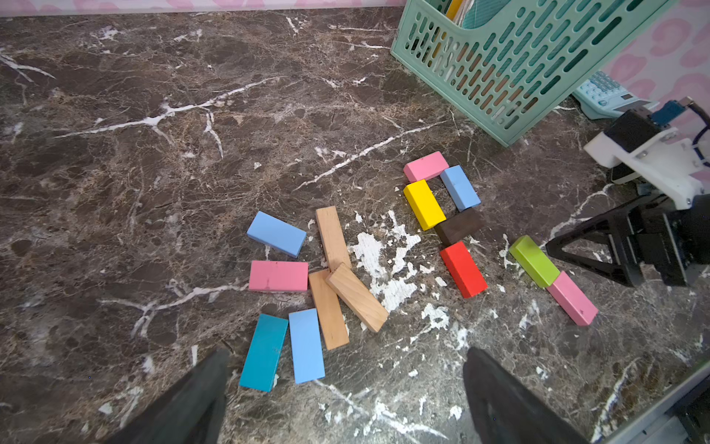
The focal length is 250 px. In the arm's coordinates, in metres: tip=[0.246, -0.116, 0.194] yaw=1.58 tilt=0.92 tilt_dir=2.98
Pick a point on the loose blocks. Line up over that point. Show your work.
Loose blocks: pixel (357, 295)
Where the gripper would land: (311, 350)
Error right in the picture ≈ 0.045 m
Error up in the picture ≈ 0.049 m
Picture right, in the arm's axes = (cos(yaw), sin(yaw)) = (cos(1.58), sin(1.58)) = (-0.009, 1.000)
Picture up, in the arm's axes = (-sin(yaw), cos(yaw)) = (-1.000, -0.009)
Move = error right * picture right + error up * picture up = 0.045 * (-0.009, 1.000) + 0.049 * (-1.000, -0.009) = (-0.049, 0.045) m
Target = tip + move = (0.246, -0.116) + (-0.049, 0.045) = (0.197, -0.071) m
Distance to move = sqrt((-0.049)^2 + 0.045^2) = 0.067 m
Lined up before moving (within 0.02 m)? 0.067 >= 0.02, so no
